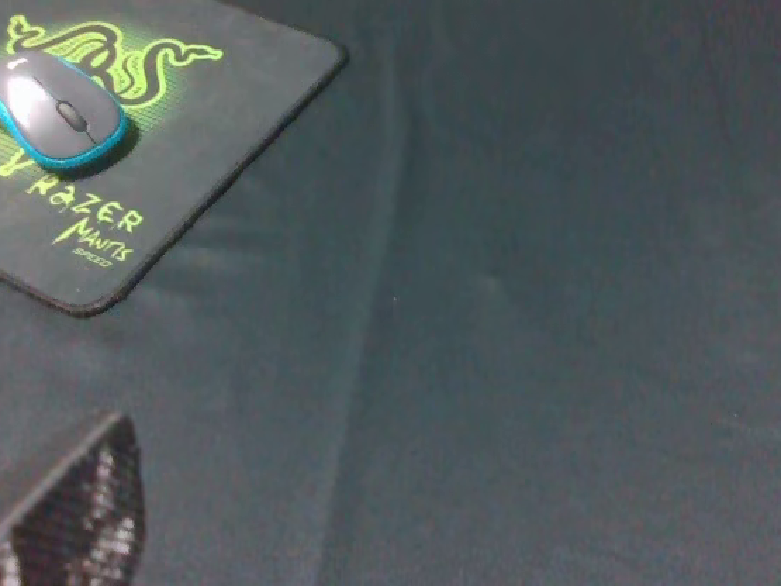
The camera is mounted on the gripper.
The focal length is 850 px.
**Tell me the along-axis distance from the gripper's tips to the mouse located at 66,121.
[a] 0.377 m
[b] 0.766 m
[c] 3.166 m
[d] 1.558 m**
a

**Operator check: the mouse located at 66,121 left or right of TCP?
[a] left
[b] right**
a

